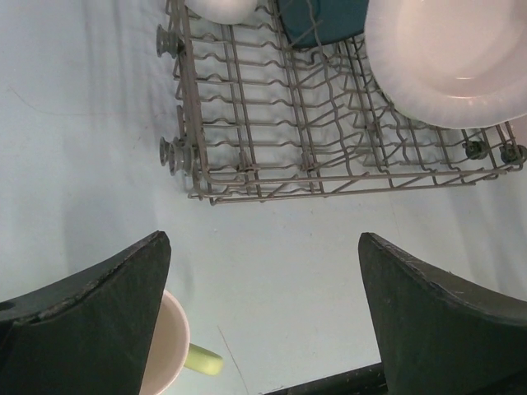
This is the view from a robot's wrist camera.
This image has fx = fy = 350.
Were the yellow-green mug exchanged with an item placed at the very middle of the picture, in which direction, left or right, would the item be carried?

Left.

If this photo were cropped to just its left half, would most of the yellow-green mug survive the crop?

Yes.

